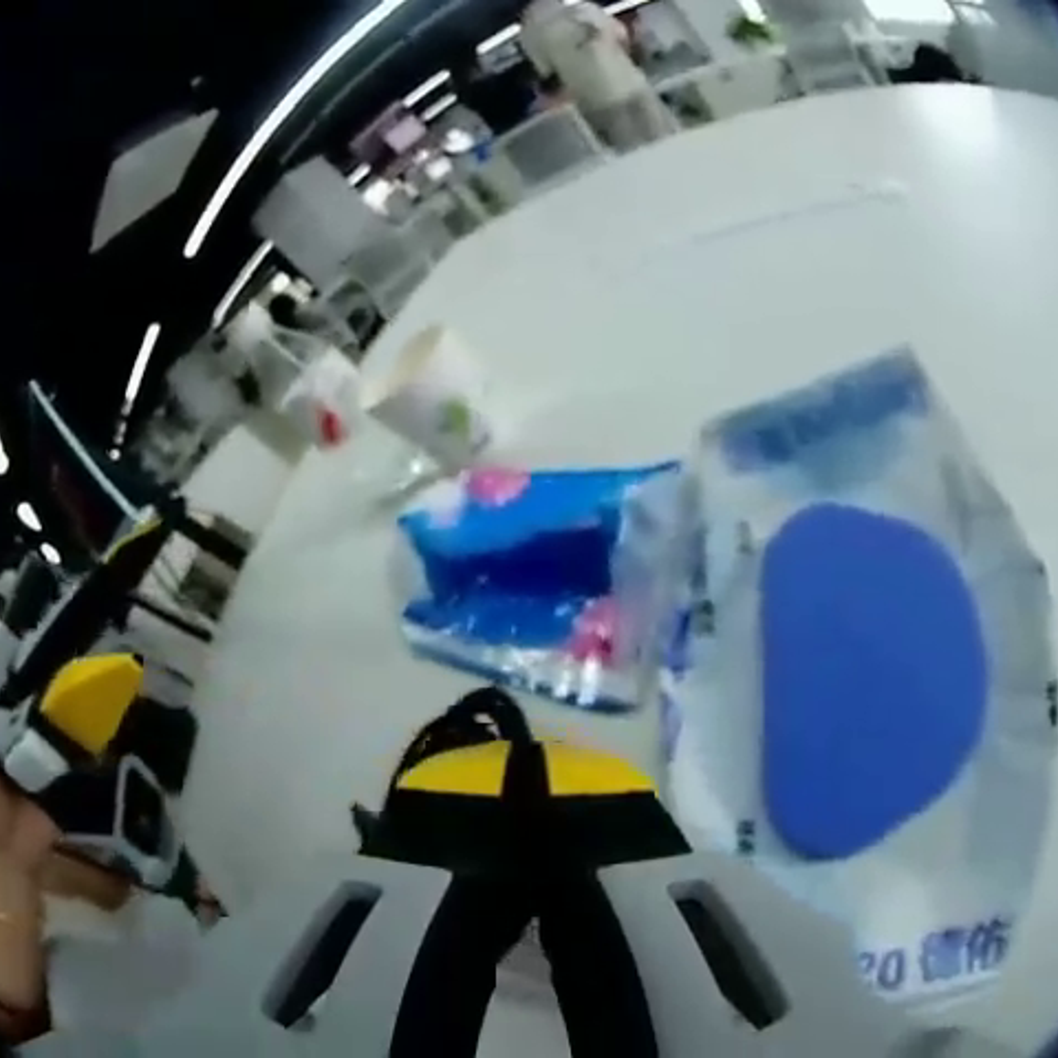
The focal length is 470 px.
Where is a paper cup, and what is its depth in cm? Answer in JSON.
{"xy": [430, 397], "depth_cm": 24.8}
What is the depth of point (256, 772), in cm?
26.9
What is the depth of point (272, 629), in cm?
36.8
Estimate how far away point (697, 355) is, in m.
0.23
